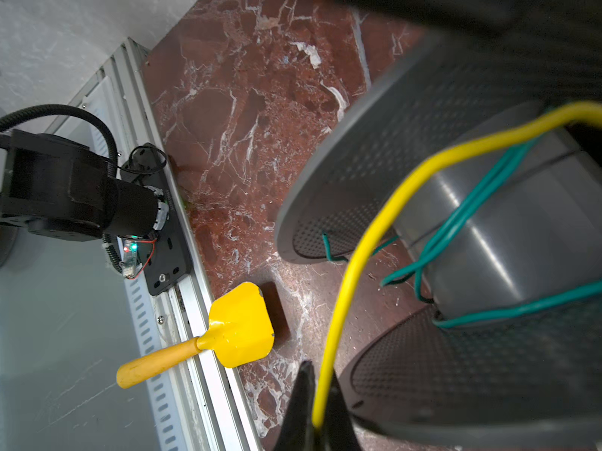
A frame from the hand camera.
camera-to-pixel (x=315, y=73) distance (centimeters) = 29.4
distance camera to pixel (x=117, y=116) (centimeters) = 43.8
closest to lens, pixel (x=221, y=436) or pixel (x=214, y=65) = pixel (x=221, y=436)
less depth (pixel (x=19, y=243) vs pixel (x=69, y=312)) = pixel (x=69, y=312)
pixel (x=171, y=161) z-depth (centimeters) = 37.3
line length pixel (x=117, y=116) to pixel (x=171, y=161) (centimeters) = 15.9
